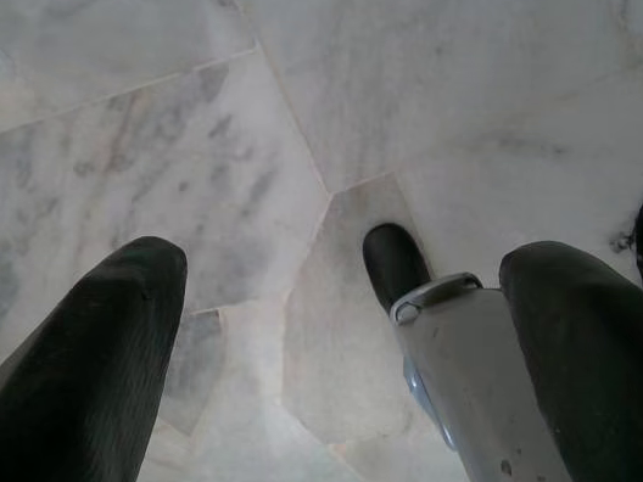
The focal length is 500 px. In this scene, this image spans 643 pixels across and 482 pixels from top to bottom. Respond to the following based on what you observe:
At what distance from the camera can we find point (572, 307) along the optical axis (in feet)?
0.257

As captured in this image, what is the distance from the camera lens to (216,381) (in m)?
0.676

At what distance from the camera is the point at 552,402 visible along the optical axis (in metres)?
0.078

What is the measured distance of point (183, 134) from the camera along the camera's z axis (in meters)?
0.641

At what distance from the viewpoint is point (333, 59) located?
609 mm

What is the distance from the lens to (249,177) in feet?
2.092

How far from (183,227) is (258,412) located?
27.3 centimetres

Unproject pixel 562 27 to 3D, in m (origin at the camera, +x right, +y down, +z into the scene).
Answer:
(0.285, -0.254, 0.578)

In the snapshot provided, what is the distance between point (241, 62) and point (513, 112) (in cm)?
34.4

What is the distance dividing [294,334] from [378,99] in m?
0.323

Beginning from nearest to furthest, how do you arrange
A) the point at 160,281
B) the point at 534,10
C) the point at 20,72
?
the point at 160,281 < the point at 534,10 < the point at 20,72

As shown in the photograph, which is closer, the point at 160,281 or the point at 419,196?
the point at 160,281

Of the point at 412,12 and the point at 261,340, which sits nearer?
the point at 412,12

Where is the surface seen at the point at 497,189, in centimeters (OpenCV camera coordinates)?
(21.5, -6.4, 60.5)

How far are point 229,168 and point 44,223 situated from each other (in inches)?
11.11

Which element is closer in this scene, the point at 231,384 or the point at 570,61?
the point at 570,61

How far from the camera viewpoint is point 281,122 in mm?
625

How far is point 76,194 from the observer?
0.669 metres

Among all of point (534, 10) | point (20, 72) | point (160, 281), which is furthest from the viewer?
point (20, 72)

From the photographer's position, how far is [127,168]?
0.656 metres

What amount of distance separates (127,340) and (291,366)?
0.612 metres

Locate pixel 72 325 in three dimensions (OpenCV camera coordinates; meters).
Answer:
(-0.034, 0.011, 0.066)

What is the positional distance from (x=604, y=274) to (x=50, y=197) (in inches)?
28.91
